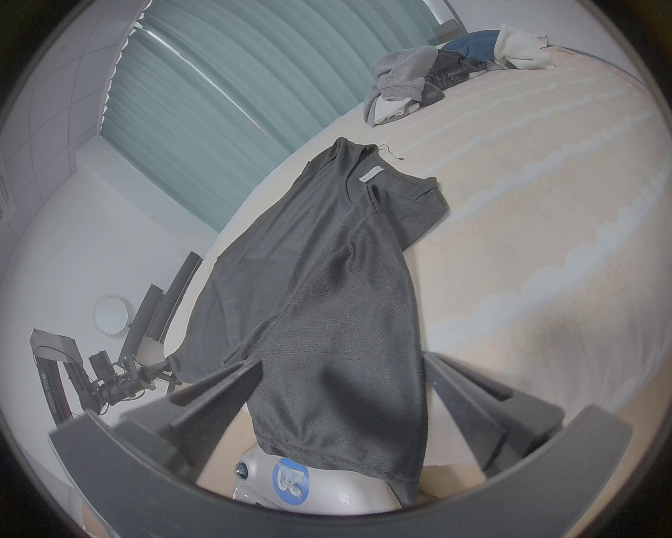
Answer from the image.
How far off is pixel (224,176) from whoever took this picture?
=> 1.682 metres.
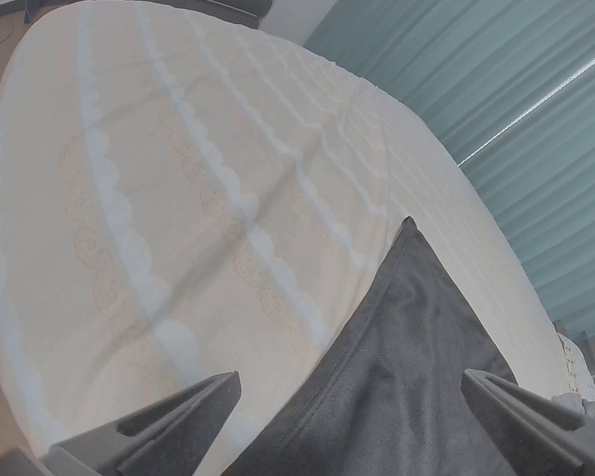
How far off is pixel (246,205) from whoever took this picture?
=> 0.171 metres.
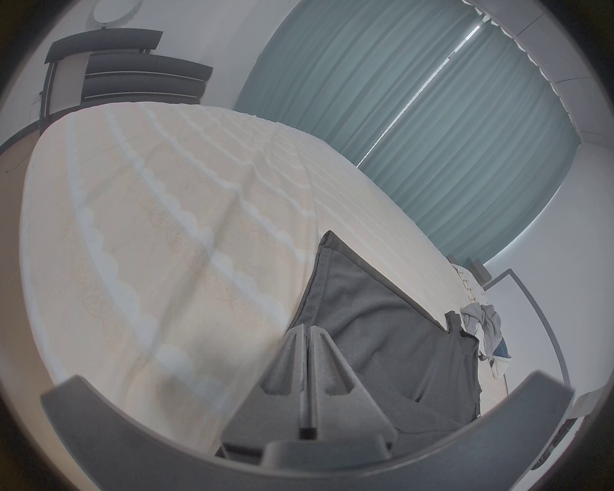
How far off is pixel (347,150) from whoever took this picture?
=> 1.377 metres.
